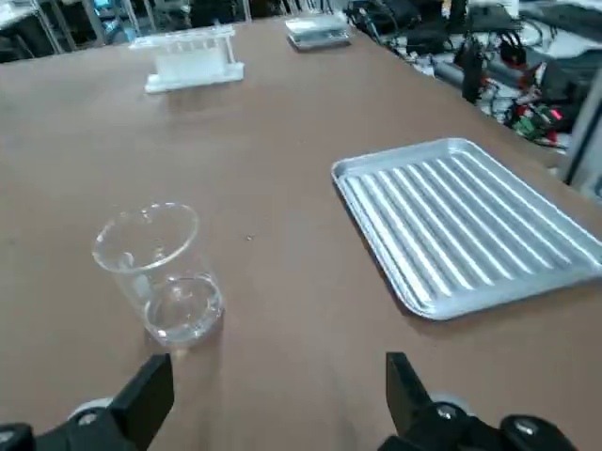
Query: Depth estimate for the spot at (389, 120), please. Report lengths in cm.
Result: Close to 58.2 cm.
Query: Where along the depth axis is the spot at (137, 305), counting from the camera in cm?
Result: About 30.2 cm from the camera.
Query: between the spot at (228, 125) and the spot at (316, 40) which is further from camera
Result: The spot at (316, 40) sits farther back.
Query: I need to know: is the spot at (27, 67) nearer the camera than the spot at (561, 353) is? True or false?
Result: false
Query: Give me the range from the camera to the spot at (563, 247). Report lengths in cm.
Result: The spot at (563, 247) sits about 34.0 cm away.
